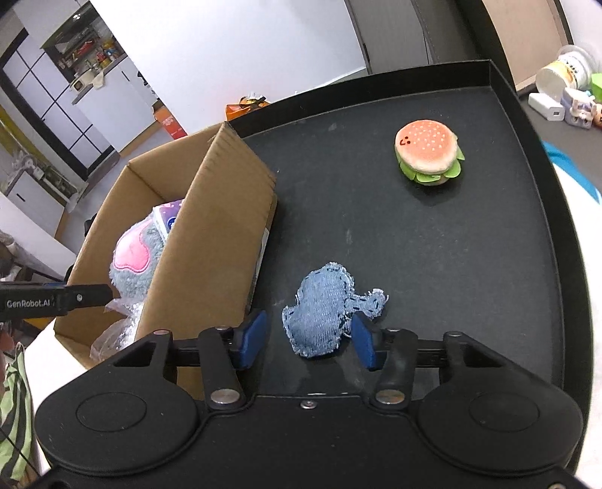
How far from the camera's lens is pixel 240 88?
3.420 ft

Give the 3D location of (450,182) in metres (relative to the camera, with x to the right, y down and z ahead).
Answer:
(0.111, -0.052, 0.198)

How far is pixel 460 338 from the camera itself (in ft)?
0.27

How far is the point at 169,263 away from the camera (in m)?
0.14

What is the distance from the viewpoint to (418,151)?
185mm

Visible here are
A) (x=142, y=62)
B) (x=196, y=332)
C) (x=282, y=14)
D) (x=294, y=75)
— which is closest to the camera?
(x=196, y=332)

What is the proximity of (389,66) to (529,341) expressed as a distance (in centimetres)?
127.8

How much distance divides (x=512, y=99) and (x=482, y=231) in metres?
0.13

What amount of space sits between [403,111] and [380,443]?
28.8 centimetres

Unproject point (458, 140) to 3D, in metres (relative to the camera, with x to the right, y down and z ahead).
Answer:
(0.132, -0.095, 0.211)

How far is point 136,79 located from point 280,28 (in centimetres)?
146.6

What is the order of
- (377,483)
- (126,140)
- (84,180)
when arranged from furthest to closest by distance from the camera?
1. (84,180)
2. (126,140)
3. (377,483)

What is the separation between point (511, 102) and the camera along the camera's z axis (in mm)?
179

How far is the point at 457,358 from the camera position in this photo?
0.07 meters

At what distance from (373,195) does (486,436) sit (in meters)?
0.20

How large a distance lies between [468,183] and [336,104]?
179 millimetres

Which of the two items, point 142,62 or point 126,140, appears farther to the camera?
point 126,140

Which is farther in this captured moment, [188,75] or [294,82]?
[294,82]

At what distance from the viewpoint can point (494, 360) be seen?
0.07 metres

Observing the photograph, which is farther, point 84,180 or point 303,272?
point 84,180

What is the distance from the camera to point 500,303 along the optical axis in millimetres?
146

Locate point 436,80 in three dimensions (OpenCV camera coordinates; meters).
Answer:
(0.134, -0.176, 0.235)

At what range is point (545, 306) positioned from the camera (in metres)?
0.13
